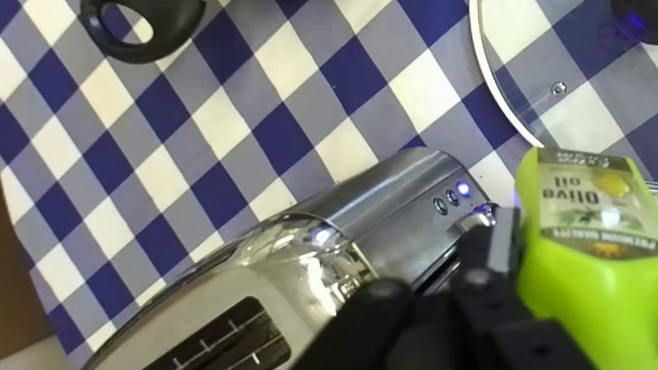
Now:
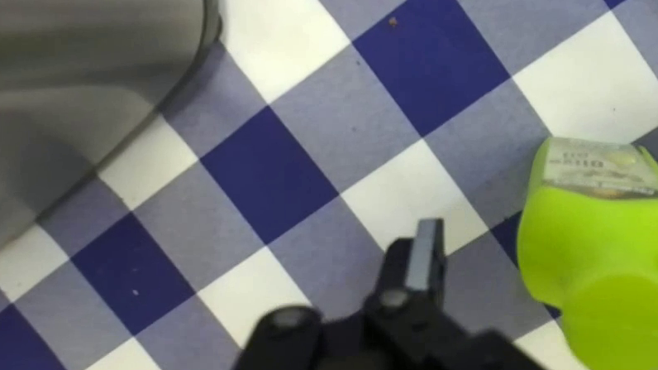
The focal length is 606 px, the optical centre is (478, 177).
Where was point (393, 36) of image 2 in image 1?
hidden
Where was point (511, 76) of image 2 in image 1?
out of view
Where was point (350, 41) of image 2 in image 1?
hidden
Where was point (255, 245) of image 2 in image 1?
out of view
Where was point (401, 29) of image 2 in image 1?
hidden
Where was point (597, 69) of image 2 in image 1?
out of view
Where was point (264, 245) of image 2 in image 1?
out of view
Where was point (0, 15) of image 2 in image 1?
hidden
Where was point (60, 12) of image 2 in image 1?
hidden
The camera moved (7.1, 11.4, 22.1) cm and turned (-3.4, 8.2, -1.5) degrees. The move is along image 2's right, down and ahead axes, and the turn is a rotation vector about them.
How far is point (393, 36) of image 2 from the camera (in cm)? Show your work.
Match in image 1: hidden, so can't triangulate
Depth by eye ≈ 22.2 cm
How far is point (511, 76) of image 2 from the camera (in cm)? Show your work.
Match in image 1: out of view, so can't triangulate
Depth by eye ≈ 21.9 cm
